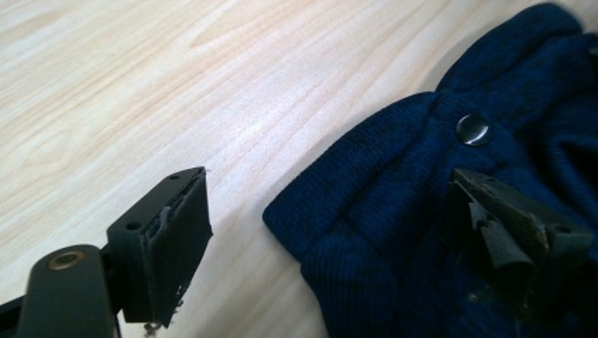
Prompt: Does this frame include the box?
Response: no

Prompt: Find a dark button. Give the pixel, then the depth in centimeters. Don't guess: give "can't see it" if it isn't shown.
Response: (x=473, y=130), 11.9 cm

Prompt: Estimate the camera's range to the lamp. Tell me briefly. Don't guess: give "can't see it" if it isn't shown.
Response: can't see it

